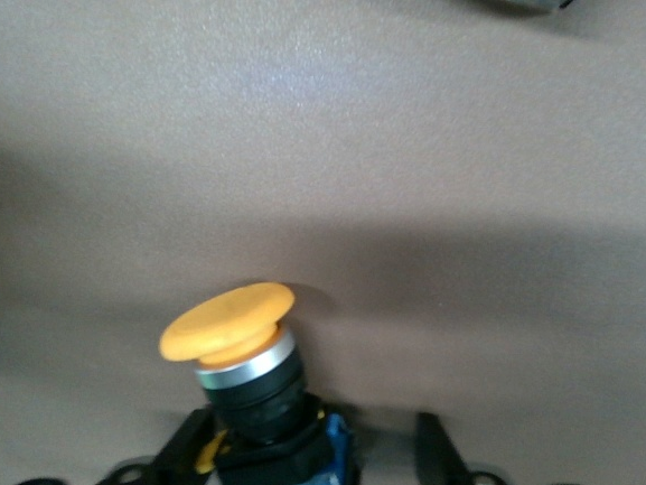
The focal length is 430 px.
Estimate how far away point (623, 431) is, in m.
0.141
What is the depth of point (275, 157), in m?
0.129
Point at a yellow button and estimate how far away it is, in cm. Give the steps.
Position in the image: (223, 330)
Edges: (163, 355), (293, 303)
Apparent span = √((293 - 163)² + (355 - 303)²) = 140 px
Actual span ≈ 3.8 cm
Depth = focal length × actual span / apparent span = 430 × 3.8 / 140 = 11.7 cm
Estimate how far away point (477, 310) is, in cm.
13.6
